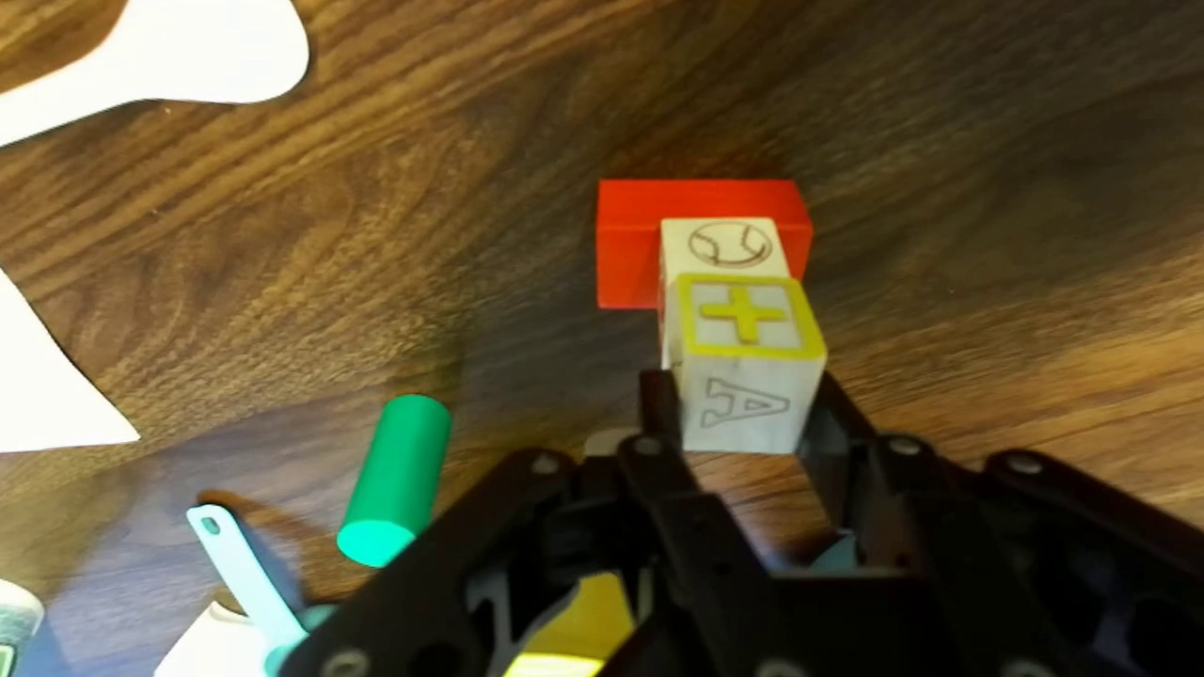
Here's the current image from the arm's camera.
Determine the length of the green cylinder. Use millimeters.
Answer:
66
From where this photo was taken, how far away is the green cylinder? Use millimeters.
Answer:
234
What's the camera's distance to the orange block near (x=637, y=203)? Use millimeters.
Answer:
198
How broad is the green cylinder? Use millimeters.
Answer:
28
